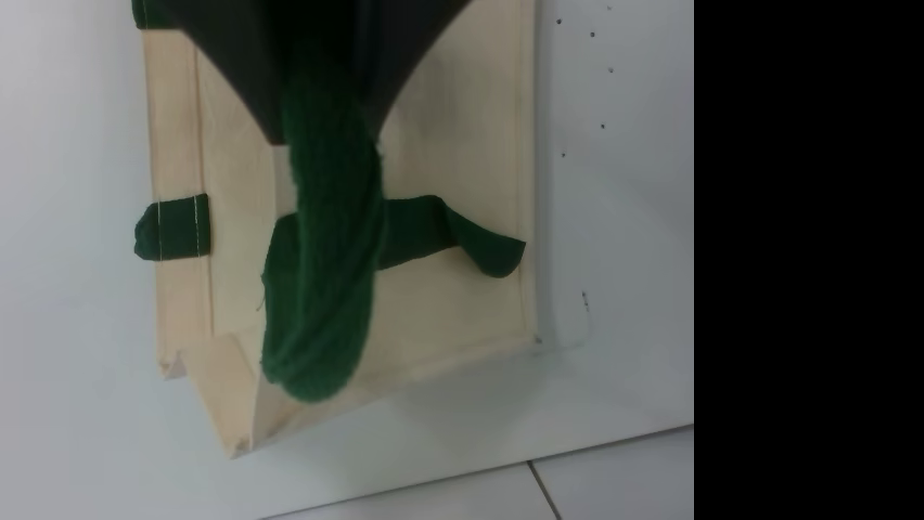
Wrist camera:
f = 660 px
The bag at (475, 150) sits 44.6cm from the camera.
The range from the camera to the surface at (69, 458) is 48.4cm.
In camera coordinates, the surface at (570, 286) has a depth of 46.8cm.
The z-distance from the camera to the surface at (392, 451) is 48.7cm.
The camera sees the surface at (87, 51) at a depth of 43.4cm.
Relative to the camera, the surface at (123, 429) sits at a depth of 48.1cm.
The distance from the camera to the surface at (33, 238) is 45.5cm.
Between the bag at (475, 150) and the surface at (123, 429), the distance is 32.0cm.
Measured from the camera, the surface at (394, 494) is 48.7cm away.
